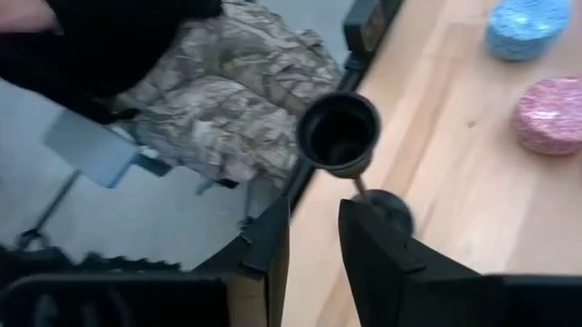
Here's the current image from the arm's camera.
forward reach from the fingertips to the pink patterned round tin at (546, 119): 0.139 m
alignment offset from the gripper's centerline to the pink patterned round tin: right: 0.198 m, then up: 0.004 m
